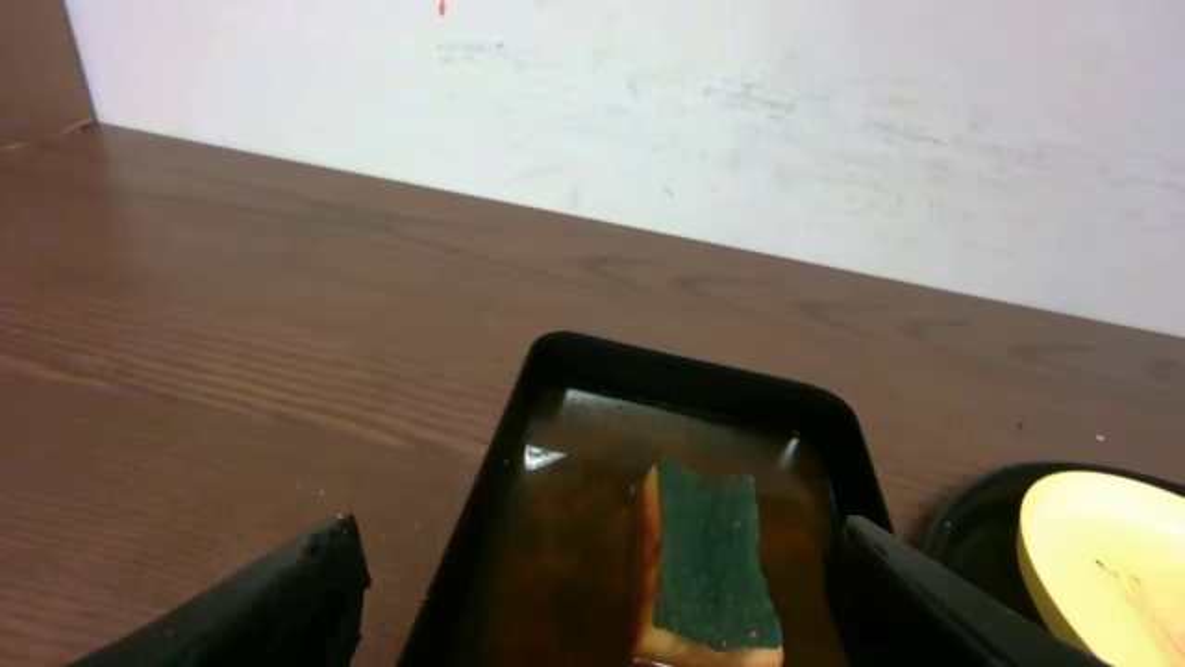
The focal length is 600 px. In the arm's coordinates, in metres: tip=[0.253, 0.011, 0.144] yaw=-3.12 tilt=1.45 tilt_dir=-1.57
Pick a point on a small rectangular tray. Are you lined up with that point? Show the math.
Small rectangular tray: pixel (619, 406)
Spot straight below the gripper: below the image
Gap right in the image ≈ 0.040 m
Gap up in the image ≈ 0.220 m
Image right, in the arm's axes = (cos(yaw), sin(yaw)) = (cos(-3.12), sin(-3.12)) = (-1.000, -0.022)
Image up, in the arm's axes = (-sin(yaw), cos(yaw)) = (0.022, -1.000)
Move = gap right × image right + gap up × image up = 0.040 × (-1.000, -0.022) + 0.220 × (0.022, -1.000) = (-0.035, -0.221) m
Goal = tip + move = (0.253, 0.011) + (-0.035, -0.221) = (0.218, -0.210) m
Distance to move = √((-0.035)² + (-0.221)²) = 0.224 m
Lined up (within 0.02 m)? 0.224 ≥ 0.02, so no
